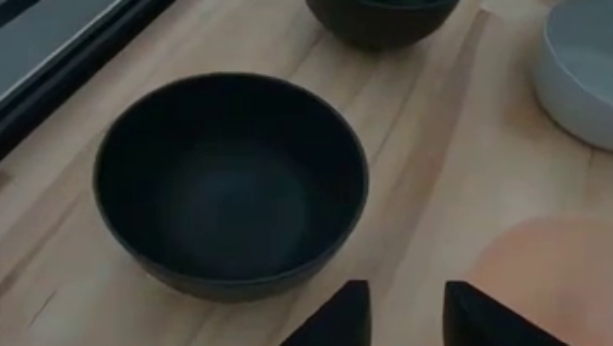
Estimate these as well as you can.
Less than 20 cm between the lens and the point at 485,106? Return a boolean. false
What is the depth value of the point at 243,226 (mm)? About 367 mm from the camera.
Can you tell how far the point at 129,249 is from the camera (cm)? The camera is 28.6 cm from the point at 129,249.
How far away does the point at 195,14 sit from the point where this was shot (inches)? 20.5 in from the camera.
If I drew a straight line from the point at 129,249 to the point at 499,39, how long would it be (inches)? That's roughly 16.3 in.
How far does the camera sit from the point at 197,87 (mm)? Looks like 365 mm.
